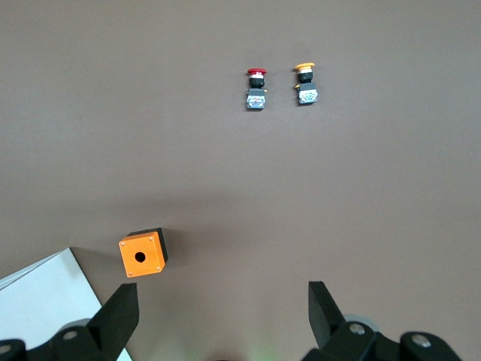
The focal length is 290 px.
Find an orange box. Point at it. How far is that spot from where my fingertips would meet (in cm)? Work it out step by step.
Where the fingertips would meet: at (223, 287), depth: about 16.4 cm
Orange box: at (143, 248), depth: about 58.2 cm
Ahead = object depth - fingertip depth = 58.2 - 16.4 = 41.8 cm
Right of the fingertips: about -18.8 cm
Down from the fingertips: about 7.4 cm
Distance = sqrt(ahead^2 + right^2 + down^2) = sqrt(41.8^2 + (-18.8)^2 + 7.4^2) = 46.4 cm
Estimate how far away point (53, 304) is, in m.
0.532
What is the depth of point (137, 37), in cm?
58.7
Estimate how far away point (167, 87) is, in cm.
60.1
